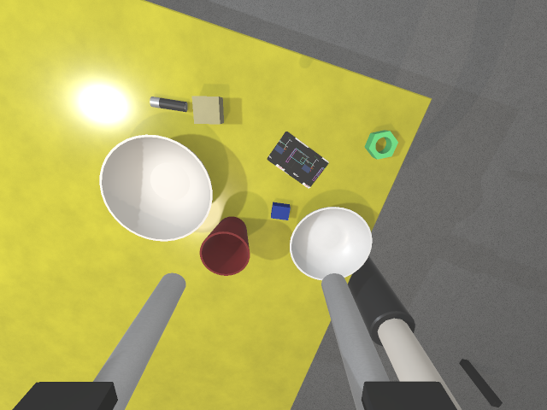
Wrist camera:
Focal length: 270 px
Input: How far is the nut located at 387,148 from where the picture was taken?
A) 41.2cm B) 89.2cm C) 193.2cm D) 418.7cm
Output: A
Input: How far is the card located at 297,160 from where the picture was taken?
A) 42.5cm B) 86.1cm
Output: A
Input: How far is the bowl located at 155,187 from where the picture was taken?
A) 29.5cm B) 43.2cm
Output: B
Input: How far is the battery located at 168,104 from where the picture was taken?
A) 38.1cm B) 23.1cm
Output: A
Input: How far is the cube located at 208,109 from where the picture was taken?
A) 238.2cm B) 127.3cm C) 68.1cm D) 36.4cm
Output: D
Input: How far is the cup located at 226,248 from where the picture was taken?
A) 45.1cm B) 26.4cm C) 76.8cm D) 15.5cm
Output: A
